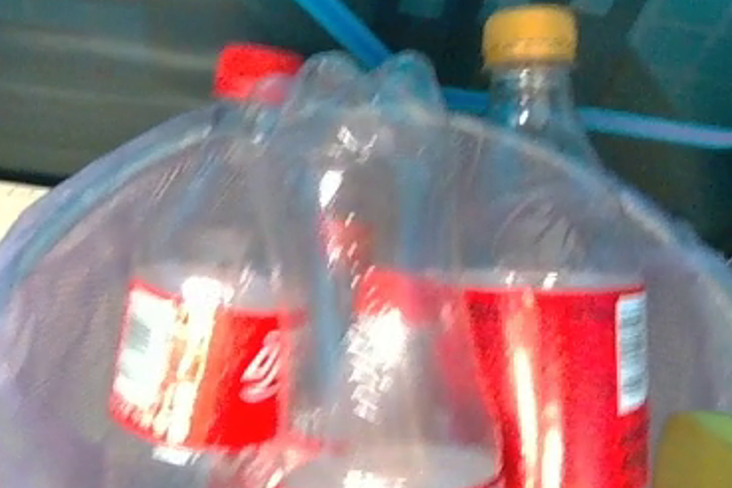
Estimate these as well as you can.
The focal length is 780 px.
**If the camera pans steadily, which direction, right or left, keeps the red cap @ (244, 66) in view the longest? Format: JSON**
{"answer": "left"}

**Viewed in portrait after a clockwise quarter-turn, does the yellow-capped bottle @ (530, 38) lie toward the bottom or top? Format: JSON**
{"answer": "bottom"}

